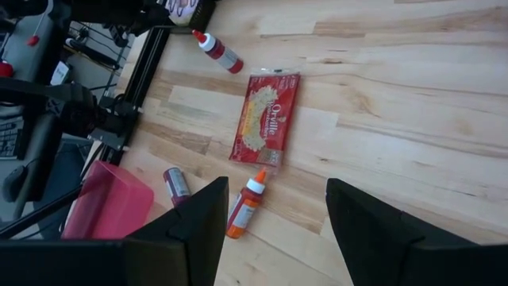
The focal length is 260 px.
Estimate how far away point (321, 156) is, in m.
0.38
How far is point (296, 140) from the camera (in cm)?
41.2
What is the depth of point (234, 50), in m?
0.54
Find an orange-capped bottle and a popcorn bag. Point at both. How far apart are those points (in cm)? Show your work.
Orange-capped bottle: pixel (248, 201), depth ≈ 39.6 cm
Popcorn bag: pixel (268, 103), depth ≈ 44.2 cm
Gap across the image ≈ 16.0 cm
Depth gap = 44.2 - 39.6 = 4.6 cm
Distance = √(gap across the image² + depth gap²) = √(16.0² + 4.6²) = 16.6 cm
